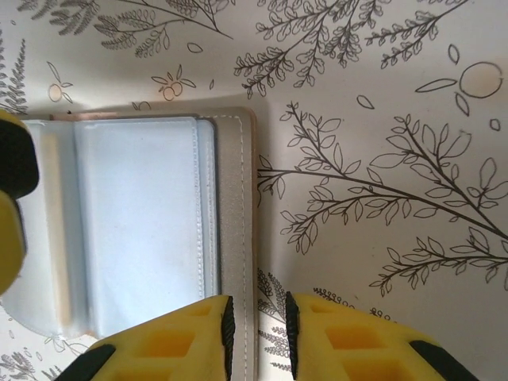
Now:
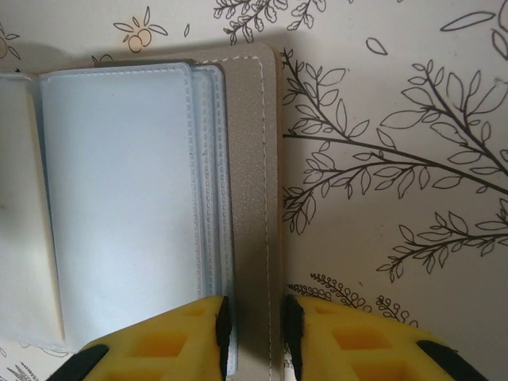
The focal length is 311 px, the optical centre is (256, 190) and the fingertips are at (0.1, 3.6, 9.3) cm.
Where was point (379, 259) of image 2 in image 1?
[371, 276]
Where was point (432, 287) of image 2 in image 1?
[416, 301]
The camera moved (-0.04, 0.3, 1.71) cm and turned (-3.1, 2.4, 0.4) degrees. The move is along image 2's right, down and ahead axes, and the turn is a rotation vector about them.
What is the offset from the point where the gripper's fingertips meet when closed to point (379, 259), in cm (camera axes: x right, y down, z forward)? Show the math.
In image 1: (371, 276)
Lens distortion: small
Corrected for the turn = (371, 276) rotated by (3.1, -2.4, -0.4) degrees = (356, 256)
Shift in x = 356 − 379 = -23 px
Pixels from centre = 356 − 256 = 100 px
Depth = (focal length × move right − pixels from centre × move ahead) / shift = (311 × (-0.04) − 100 × 1.71) / (-23) = (-12.44 − 171) / (-23) = -183.44 / (-23) = 8.0 cm
Right of the camera = (x − centre x) × depth / focal length = (379 − 256) × 8.0 / 311 = 3.2 cm
Down from the camera = (y − centre y) × depth / focal length = (259 − 190) × 8.0 / 311 = 1.8 cm
Offset = (right, down, depth) − fingertips = (3.2, 1.8, 8.0) − (0.1, 3.6, 9.3) = (3.1, -1.8, -1.3) cm
Between the fingers? no
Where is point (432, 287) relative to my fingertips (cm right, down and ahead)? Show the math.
In image 1: (416, 301)
Lens distortion: small
Corrected for the turn = (416, 301) rotated by (3.1, -2.4, -0.4) degrees = (398, 279)
Shift in x = 398 − 432 = -34 px
Pixels from centre = 398 − 256 = 142 px
Depth = (focal length × move right − pixels from centre × move ahead) / shift = (311 × (-0.04) − 142 × 1.71) / (-34) = (-12.44 − 242.82) / (-34) = -255.26 / (-34) = 7.5 cm
Right of the camera = (x − centre x) × depth / focal length = (432 − 256) × 7.5 / 311 = 4.2 cm
Down from the camera = (y − centre y) × depth / focal length = (287 − 190) × 7.5 / 311 = 2.3 cm
Offset = (right, down, depth) − fingertips = (4.2, 2.3, 7.5) − (0.1, 3.6, 9.3) = (4.1, -1.3, -1.8) cm
Between the fingers? maybe
